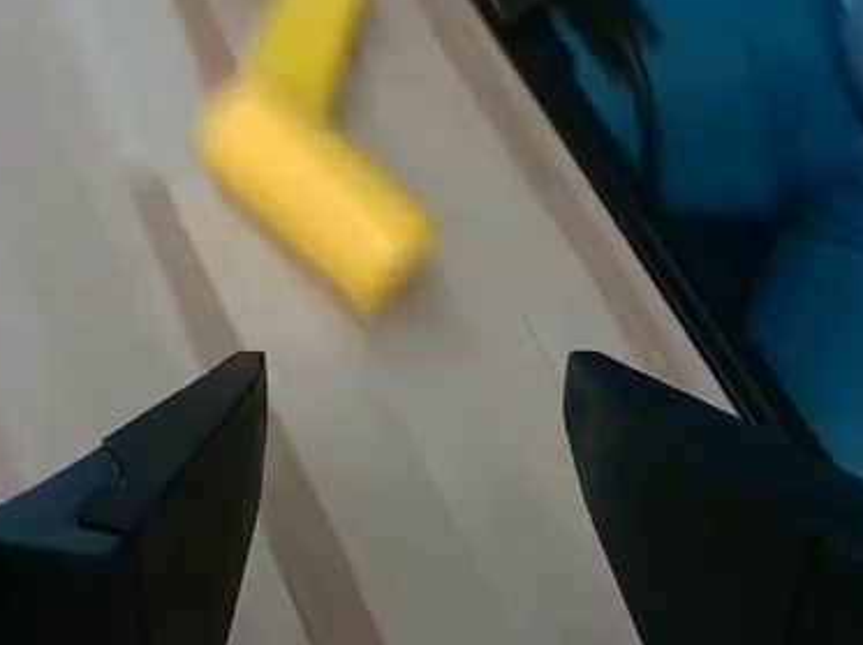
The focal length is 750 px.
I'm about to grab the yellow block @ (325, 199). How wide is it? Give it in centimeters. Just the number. 2.9
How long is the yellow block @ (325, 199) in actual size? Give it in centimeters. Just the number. 6.4
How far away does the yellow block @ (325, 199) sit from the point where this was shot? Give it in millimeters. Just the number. 179
